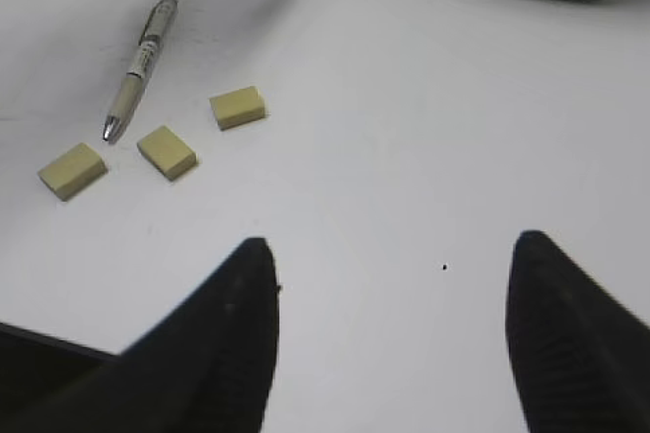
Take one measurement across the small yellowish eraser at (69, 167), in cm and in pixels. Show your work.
Real size ≈ 2.2 cm
Opposite edges: (62, 156), (84, 187)
Size in the image = √((84 − 62)² + (187 − 156)²) = 38 px
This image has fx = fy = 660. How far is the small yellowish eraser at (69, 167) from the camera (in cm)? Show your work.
Distance = focal length × real size ÷ size in the image = 660 × 2.2 ÷ 38 = 38.2 cm
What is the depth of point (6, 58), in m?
0.453
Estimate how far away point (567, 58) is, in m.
0.468
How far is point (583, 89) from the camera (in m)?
0.450
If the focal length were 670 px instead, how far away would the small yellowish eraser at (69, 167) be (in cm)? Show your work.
Distance = focal length × real size ÷ size in the image = 670 × 2.2 ÷ 38 = 38.8 cm
